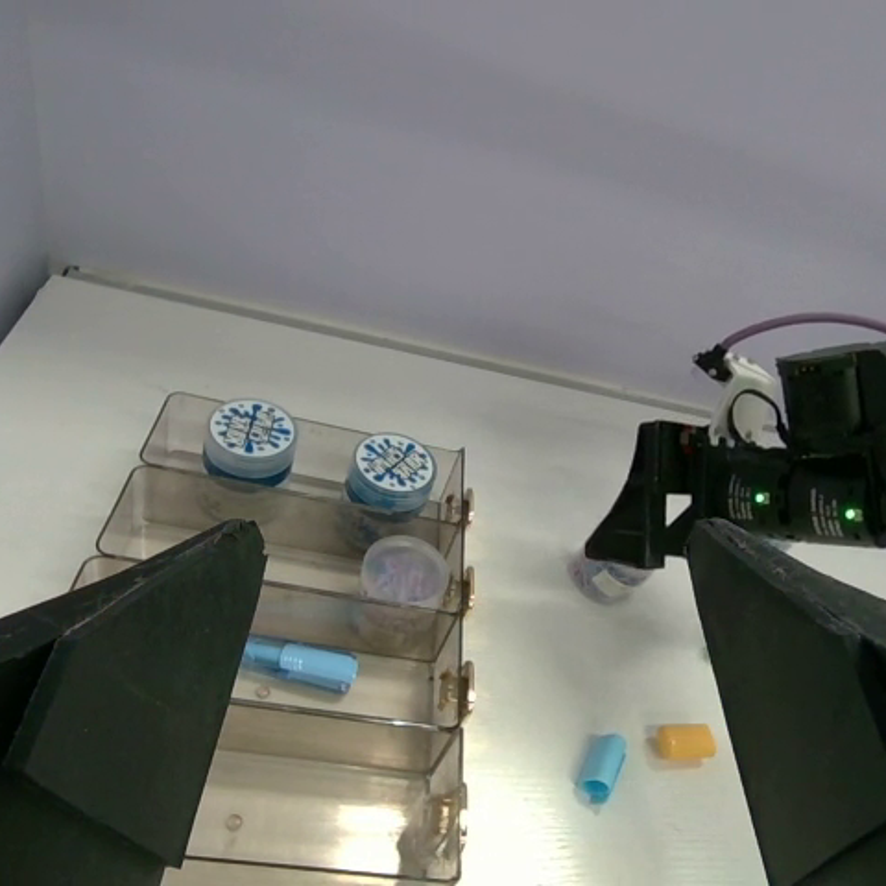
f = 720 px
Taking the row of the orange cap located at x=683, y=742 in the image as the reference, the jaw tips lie above it.
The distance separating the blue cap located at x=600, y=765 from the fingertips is 0.380 m.
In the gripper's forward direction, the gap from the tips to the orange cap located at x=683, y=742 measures 0.077 m.
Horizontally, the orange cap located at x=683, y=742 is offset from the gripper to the right.
